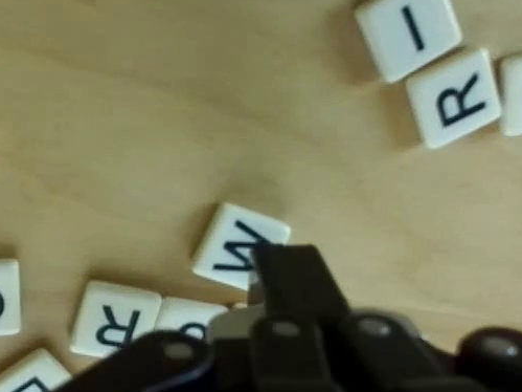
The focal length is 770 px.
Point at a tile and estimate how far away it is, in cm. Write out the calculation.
Location: (404, 17)
Edge pixels: (368, 46), (450, 5)
Size in pixels = sqrt((450 - 368)^2 + (46 - 5)^2) = 92 px
Physical size ≈ 1.9 cm
Distance from the camera = focal length * physical size / size in pixels = 770 * 1.9 / 92 = 15.9 cm
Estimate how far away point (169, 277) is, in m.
0.186
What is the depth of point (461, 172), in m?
0.187
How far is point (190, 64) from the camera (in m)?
0.164
